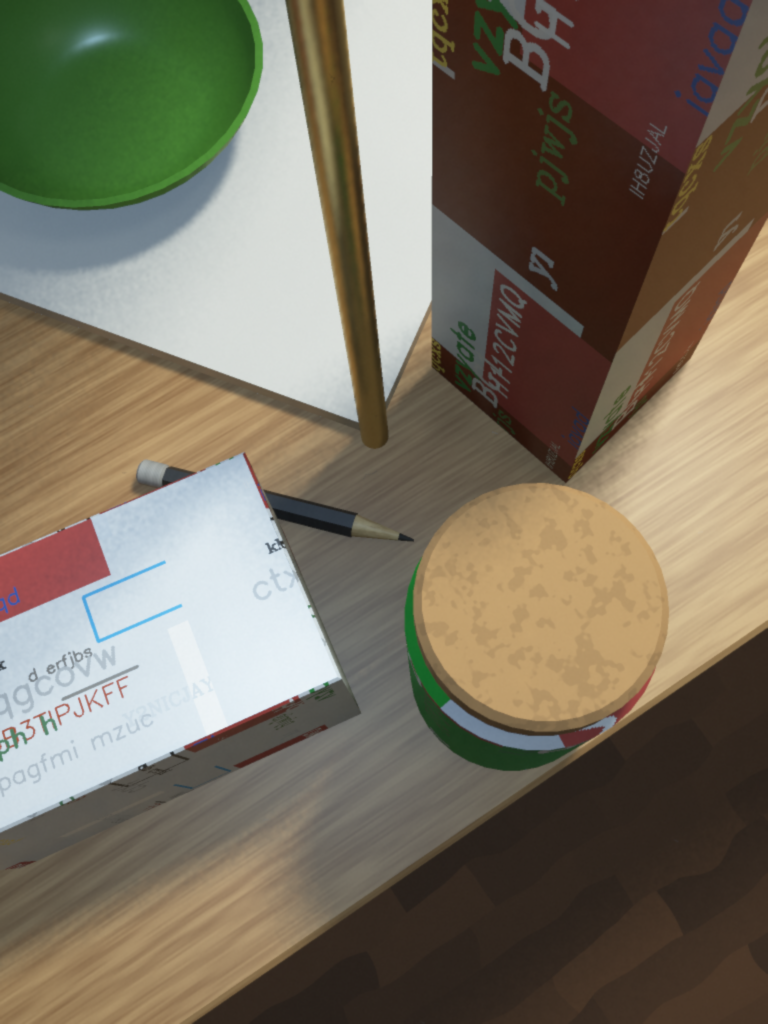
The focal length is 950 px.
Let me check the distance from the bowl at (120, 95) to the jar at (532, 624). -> 29.4cm
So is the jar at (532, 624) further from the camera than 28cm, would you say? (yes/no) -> no
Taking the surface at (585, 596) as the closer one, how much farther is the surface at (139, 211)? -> 15.6cm
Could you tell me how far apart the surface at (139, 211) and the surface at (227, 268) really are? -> 4.5cm
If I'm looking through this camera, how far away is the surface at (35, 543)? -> 25.7cm
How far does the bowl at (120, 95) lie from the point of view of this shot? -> 38.5cm
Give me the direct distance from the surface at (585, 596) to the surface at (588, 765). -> 79.6cm
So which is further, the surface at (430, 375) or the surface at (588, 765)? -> the surface at (588, 765)
